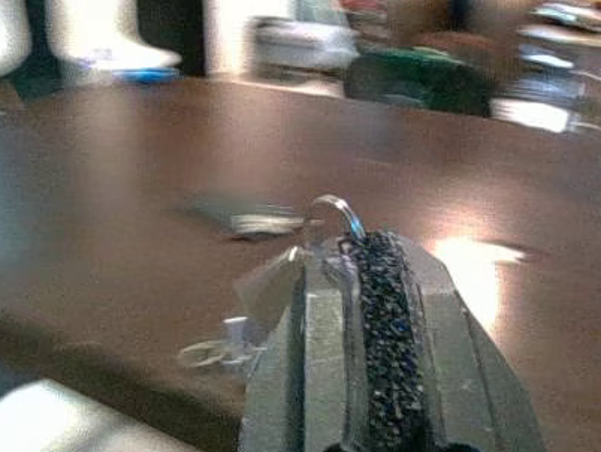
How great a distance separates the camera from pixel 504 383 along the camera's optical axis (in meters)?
0.078

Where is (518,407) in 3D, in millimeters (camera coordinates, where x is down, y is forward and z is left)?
(22, 75, -26)

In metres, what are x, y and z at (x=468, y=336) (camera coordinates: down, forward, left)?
(0.015, 0.083, -0.023)

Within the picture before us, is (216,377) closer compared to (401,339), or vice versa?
(401,339)

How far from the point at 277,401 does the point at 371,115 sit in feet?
2.837

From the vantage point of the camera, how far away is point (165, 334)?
16.19 inches

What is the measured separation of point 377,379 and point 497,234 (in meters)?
0.492

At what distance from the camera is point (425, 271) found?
0.093m

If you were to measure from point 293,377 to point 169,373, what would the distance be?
12.36 inches

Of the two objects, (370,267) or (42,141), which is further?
(42,141)

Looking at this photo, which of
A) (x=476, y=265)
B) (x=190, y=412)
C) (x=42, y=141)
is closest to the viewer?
(x=190, y=412)

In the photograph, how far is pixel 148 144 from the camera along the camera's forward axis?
0.813 metres

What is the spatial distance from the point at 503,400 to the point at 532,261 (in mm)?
451

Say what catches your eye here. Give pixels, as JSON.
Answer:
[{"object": "small metal ring", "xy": [337, 214]}]

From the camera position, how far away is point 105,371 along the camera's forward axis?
388 mm

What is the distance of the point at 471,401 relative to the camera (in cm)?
7.4

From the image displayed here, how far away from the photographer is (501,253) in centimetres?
50.8

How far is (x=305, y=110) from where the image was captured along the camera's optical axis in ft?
3.094
